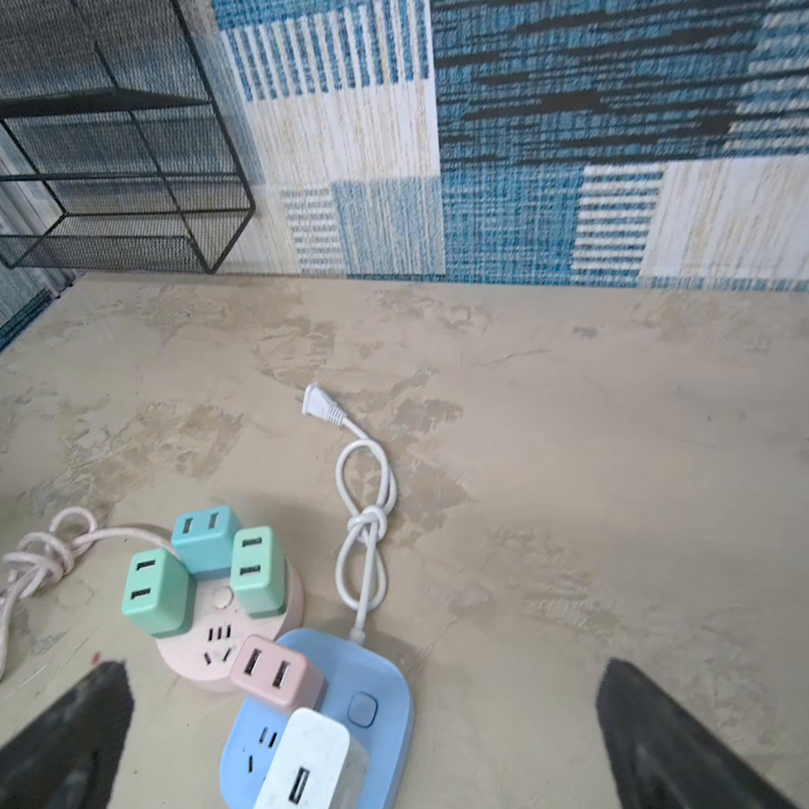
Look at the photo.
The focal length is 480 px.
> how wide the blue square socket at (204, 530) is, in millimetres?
39
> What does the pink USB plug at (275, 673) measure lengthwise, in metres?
0.051
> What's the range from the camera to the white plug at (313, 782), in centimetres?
21.1
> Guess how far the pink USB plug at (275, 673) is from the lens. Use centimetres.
26.0
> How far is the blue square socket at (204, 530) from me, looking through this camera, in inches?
12.4
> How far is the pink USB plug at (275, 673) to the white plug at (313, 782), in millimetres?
59
